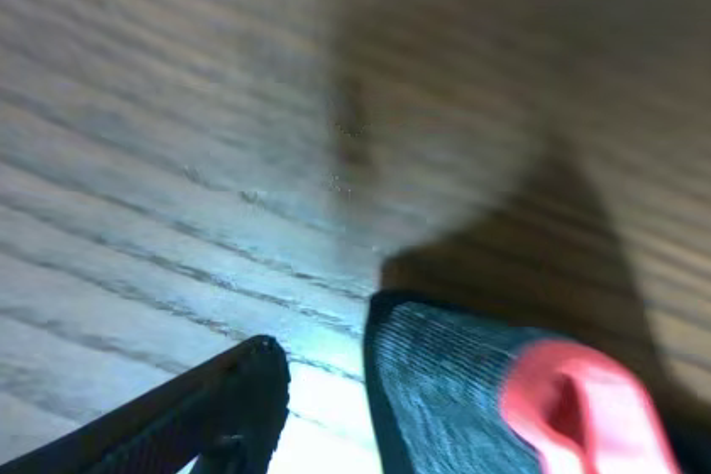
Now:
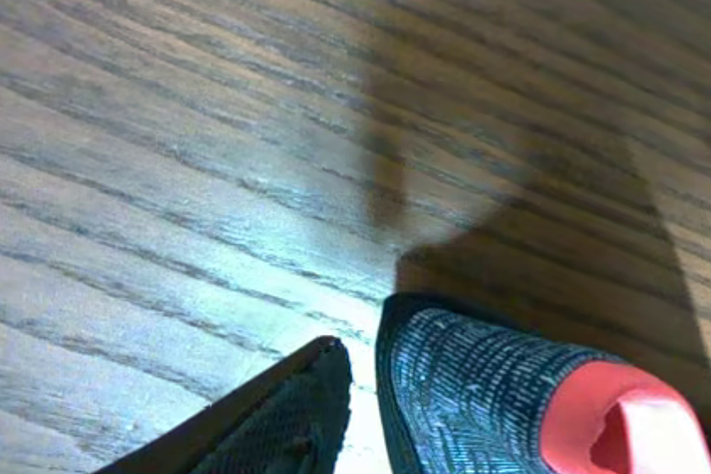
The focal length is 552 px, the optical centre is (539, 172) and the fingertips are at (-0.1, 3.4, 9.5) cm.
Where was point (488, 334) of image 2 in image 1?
[461, 321]
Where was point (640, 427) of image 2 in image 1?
[594, 399]
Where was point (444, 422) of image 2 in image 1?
[423, 398]
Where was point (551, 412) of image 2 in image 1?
[512, 381]
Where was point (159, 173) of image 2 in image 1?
[171, 189]
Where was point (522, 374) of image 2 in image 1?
[488, 350]
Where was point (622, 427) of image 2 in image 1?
[577, 399]
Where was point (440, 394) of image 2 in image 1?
[420, 373]
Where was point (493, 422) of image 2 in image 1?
[465, 394]
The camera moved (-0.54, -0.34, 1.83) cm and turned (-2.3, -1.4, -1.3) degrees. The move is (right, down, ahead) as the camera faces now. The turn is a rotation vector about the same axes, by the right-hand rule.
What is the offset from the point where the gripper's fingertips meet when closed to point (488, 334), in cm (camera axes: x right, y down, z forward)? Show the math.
Match in image 1: (461, 321)
Lens distortion: small
Corrected for the turn = (461, 321) rotated by (2.3, 1.4, 1.3) degrees = (472, 295)
Disparity in y = 295 − 334 = -39 px
Pixels from centre = 295 − 172 = 123 px
Depth = (focal length × move down − pixels from centre × move ahead) / disparity = (552 × (-0.34) − 123 × 1.83) / (-39) = (-187.68 − 225.09) / (-39) = -412.77 / (-39) = 10.6 cm
Right of the camera = (x − centre x) × depth / focal length = (488 − 539) × 10.6 / 552 = -1.0 cm
Down from the camera = (y − centre y) × depth / focal length = (334 − 172) × 10.6 / 552 = 3.1 cm
From the fingertips = (right, down, depth) − fingertips = (-1.0, 3.1, 10.6) − (-0.1, 3.4, 9.5) = (-0.9, -0.3, 1.1) cm
Between the fingers? maybe
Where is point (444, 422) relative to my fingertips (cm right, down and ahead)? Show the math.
Match in image 1: (423, 398)
Lens distortion: small
Corrected for the turn = (423, 398) rotated by (2.3, 1.4, 1.3) degrees = (434, 369)
Disparity in y = 369 − 422 = -53 px
Pixels from centre = 369 − 172 = 197 px
Depth = (focal length × move down − pixels from centre × move ahead) / disparity = (552 × (-0.34) − 197 × 1.83) / (-53) = (-187.68 − 360.51) / (-53) = -548.19 / (-53) = 10.3 cm
Right of the camera = (x − centre x) × depth / focal length = (444 − 539) × 10.3 / 552 = -1.8 cm
Down from the camera = (y − centre y) × depth / focal length = (422 − 172) × 10.3 / 552 = 4.7 cm
From the fingertips = (right, down, depth) − fingertips = (-1.8, 4.7, 10.3) − (-0.1, 3.4, 9.5) = (-1.7, 1.3, 0.8) cm
Between the fingers? maybe
